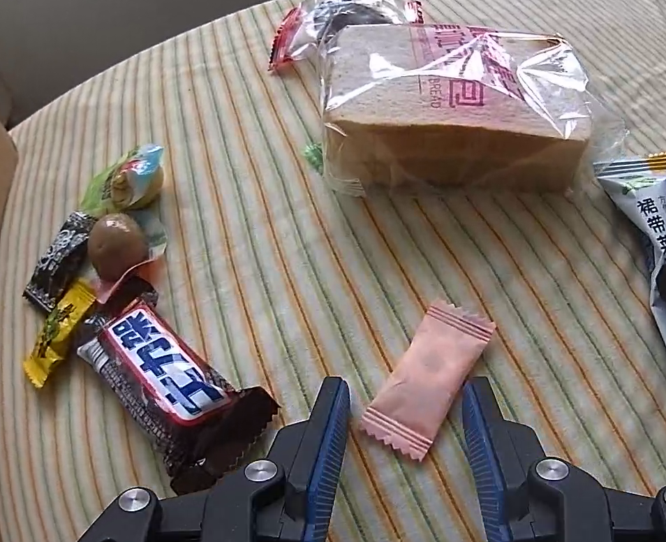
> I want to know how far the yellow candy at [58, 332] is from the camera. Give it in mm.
146 millimetres
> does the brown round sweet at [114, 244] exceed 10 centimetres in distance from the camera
Yes
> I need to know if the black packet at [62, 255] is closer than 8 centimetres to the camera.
No
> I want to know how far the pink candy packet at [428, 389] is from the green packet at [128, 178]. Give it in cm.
14.5 centimetres
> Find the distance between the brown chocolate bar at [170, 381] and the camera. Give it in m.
0.116 metres
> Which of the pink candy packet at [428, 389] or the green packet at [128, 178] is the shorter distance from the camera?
The pink candy packet
